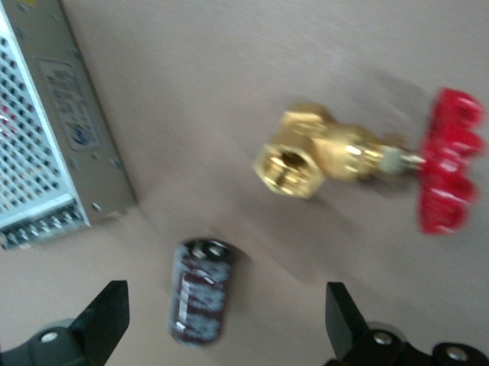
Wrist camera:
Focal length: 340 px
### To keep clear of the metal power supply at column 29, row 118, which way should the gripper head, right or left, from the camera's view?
Right.

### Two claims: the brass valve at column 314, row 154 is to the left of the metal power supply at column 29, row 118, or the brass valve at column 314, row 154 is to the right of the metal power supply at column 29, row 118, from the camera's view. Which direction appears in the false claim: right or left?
Left.

